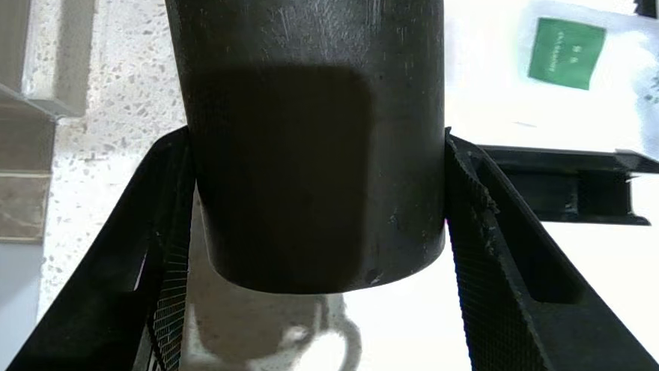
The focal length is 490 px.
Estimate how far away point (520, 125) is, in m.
0.22
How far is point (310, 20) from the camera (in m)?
0.09
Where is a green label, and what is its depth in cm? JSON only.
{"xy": [568, 40], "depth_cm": 22.2}
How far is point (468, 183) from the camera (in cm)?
11.1
